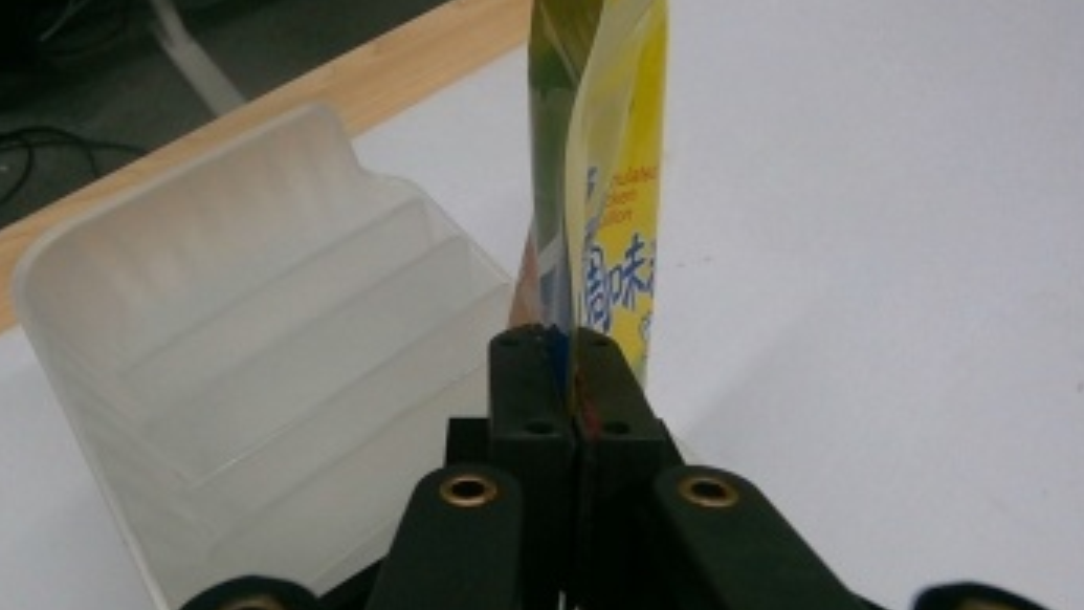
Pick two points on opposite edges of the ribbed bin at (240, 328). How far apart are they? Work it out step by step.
Real size ≈ 15.1 cm
Opposite edges: (90, 460), (488, 257)
Size in the image = √((488 − 90)² + (460 − 257)²) = 447 px
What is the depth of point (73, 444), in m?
0.282
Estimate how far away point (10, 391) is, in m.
0.297
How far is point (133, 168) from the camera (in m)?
0.398
